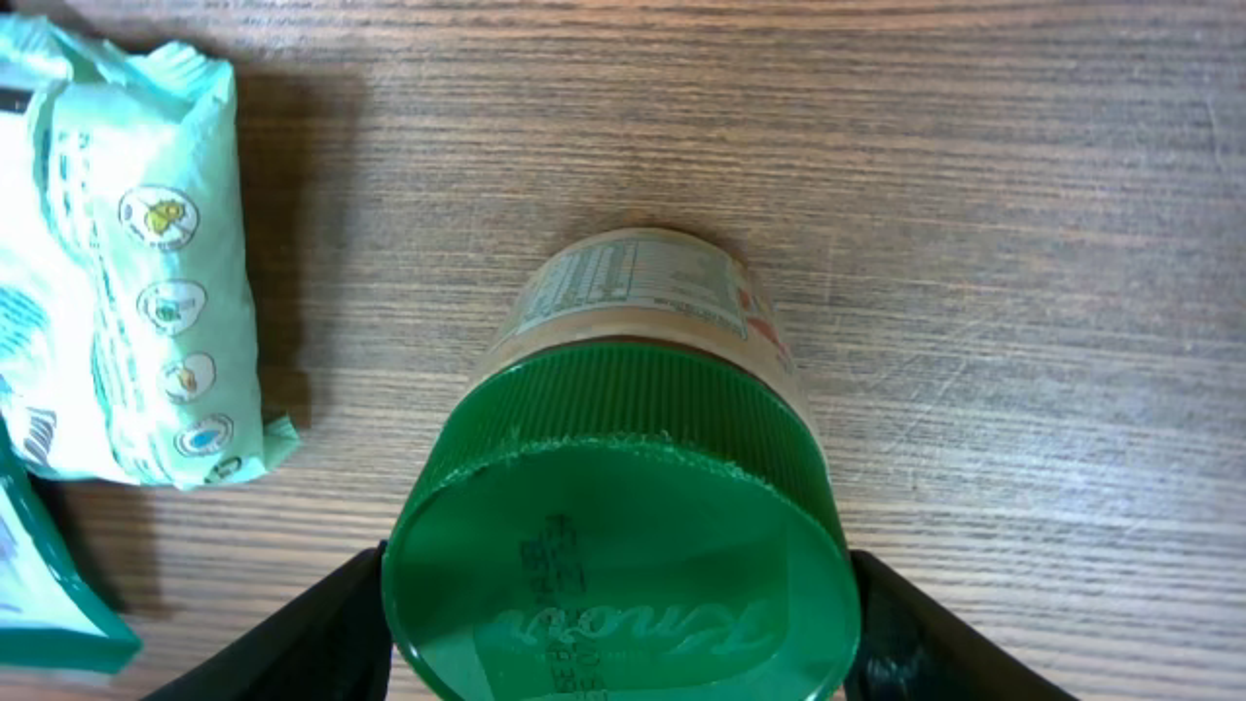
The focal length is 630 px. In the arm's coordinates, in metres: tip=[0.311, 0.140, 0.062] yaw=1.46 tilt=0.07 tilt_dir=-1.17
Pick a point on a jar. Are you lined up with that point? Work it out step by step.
Jar: at (616, 567)
Going straight down, the gripper lands at: (615, 580)
Offset right in the image ~ 0.001 m
Offset up in the image ~ 0.014 m
Image right, in the arm's axes = (cos(yaw), sin(yaw)) = (cos(1.46), sin(1.46)) = (0.111, 0.994)
Image up, in the arm's axes = (-sin(yaw), cos(yaw)) = (-0.994, 0.111)
Move = offset right * image right + offset up * image up = 0.001 * (0.111, 0.994) + 0.014 * (-0.994, 0.111) = (-0.014, 0.003) m
Target = tip + move = (0.311, 0.140) + (-0.014, 0.003) = (0.297, 0.143) m
Distance to move = sqrt((-0.014)**2 + 0.003**2) = 0.014 m
Lined up (within 0.02 m)? 0.014 < 0.02, so yes
